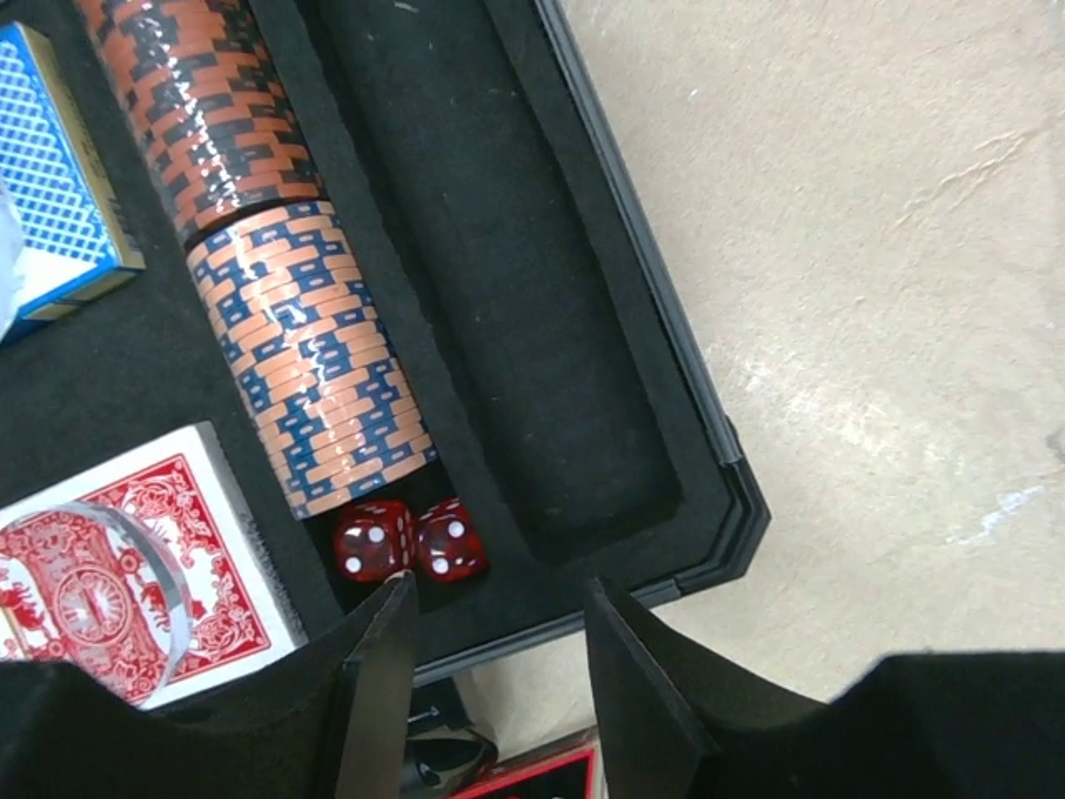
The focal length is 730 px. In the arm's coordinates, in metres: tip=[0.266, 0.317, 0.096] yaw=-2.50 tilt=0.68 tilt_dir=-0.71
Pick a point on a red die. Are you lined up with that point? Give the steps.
Red die: pixel (453, 558)
Where the gripper would land, going straight down: (523, 544)
Offset right in the image: about -0.019 m
Offset up in the image: about -0.006 m
Image right, in the arm's axes = (cos(yaw), sin(yaw)) = (cos(-2.50), sin(-2.50)) = (-0.801, -0.598)
Image up, in the arm's axes = (-sin(yaw), cos(yaw)) = (0.598, -0.801)
Move = offset right * image right + offset up * image up = -0.019 * (-0.801, -0.598) + (-0.006) * (0.598, -0.801) = (0.012, 0.016) m
New position = tip + move = (0.266, 0.317) + (0.012, 0.016) = (0.278, 0.333) m
Length of the move = sqrt(0.012^2 + 0.016^2) = 0.02000 m
Lined up (within 0.02 m)? 0.02000 >= 0.02, so no
